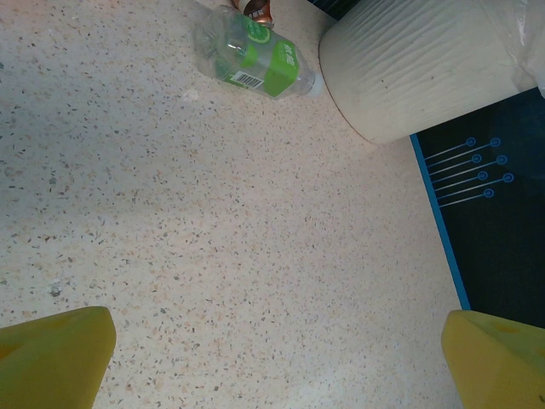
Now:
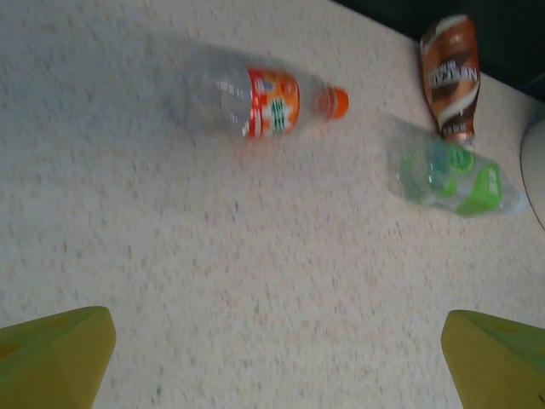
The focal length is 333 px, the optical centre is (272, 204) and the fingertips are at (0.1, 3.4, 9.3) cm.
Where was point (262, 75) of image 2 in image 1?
out of view
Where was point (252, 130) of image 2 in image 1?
out of view
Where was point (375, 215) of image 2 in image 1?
[187, 91]
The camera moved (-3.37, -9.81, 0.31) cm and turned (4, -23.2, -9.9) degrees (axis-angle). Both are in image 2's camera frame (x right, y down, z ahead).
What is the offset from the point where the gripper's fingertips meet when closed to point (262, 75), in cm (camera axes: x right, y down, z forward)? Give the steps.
Same point in image 1: out of view, so can't triangulate
Depth by eye ≈ 24.5 cm
Right of the camera = (x - centre x) · depth / focal length = (262 - 272) · 24.5 / 333 = -0.7 cm
Down from the camera = (y - centre y) · depth / focal length = (75 - 204) · 24.5 / 333 = -9.5 cm
From the fingertips = (right, down, depth) - fingertips = (-0.7, -9.5, 24.5) - (0.1, 3.4, 9.3) = (-0.8, -12.9, 15.2) cm
If I closed now, would that point be between the fingertips? no
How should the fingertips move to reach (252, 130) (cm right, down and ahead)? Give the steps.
Same point in image 1: out of view, so can't triangulate
Depth by eye ≈ 25.3 cm
Right of the camera = (x - centre x) · depth / focal length = (252 - 272) · 25.3 / 333 = -1.5 cm
Down from the camera = (y - centre y) · depth / focal length = (130 - 204) · 25.3 / 333 = -5.6 cm
From the fingertips = (right, down, depth) - fingertips = (-1.5, -5.6, 25.3) - (0.1, 3.4, 9.3) = (-1.6, -9.0, 16.0) cm
If I closed now, would that point be between the fingertips? no
